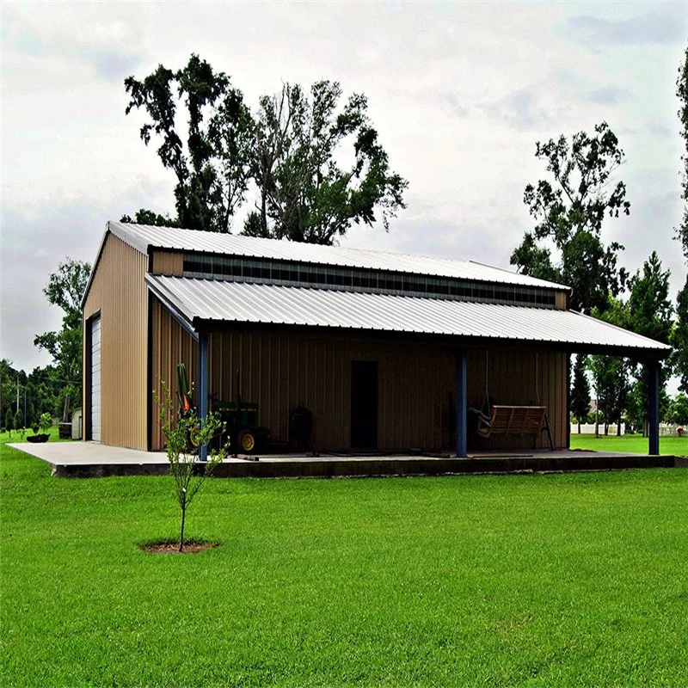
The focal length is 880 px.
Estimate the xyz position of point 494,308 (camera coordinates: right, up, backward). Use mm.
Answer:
(3469, 825, -20266)

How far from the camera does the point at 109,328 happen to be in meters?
19.4

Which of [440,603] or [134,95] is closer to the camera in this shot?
[440,603]

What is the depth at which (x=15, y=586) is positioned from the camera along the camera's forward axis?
6.48 meters

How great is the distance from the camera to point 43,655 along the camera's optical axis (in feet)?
16.5

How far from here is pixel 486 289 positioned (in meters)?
21.0

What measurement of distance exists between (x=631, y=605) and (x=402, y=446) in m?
12.7

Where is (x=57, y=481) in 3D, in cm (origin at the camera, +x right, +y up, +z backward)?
(-393, -188, -1200)

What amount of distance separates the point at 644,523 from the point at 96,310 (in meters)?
14.8

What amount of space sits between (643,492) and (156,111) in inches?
1130

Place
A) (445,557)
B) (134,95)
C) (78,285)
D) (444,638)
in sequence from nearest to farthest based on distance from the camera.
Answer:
(444,638), (445,557), (134,95), (78,285)

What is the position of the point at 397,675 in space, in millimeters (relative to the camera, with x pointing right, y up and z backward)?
(293, -1805, -4773)

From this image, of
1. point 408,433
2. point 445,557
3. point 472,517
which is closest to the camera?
point 445,557

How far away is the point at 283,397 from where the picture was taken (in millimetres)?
17344

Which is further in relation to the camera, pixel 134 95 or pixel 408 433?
pixel 134 95

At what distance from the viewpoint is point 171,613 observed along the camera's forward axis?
5.79 m

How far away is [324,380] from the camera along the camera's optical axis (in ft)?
58.4

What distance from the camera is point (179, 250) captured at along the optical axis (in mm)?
17016

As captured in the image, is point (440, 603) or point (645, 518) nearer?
point (440, 603)

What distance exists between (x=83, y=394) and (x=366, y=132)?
2067 centimetres

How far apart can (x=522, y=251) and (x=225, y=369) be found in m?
24.9

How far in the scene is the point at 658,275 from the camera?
40.6 m

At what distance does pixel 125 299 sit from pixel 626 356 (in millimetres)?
10607
